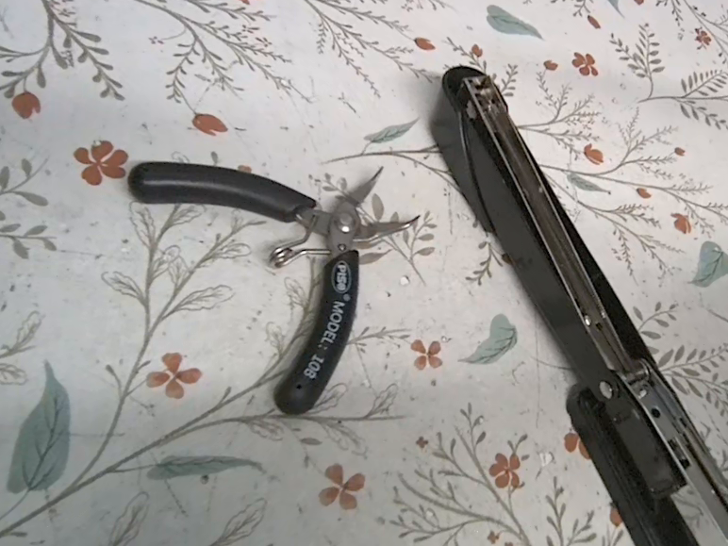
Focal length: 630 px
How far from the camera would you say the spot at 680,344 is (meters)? The spot at 680,344 has a depth from the camera of 0.262 m.
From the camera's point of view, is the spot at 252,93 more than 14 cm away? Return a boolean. true
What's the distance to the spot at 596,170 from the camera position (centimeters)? The camera sees the spot at 596,170 at a depth of 30.1 cm.
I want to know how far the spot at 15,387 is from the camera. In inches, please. From where the picture was taken, the spot at 15,387 is about 8.4 in away.
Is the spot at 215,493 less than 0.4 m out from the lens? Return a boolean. true
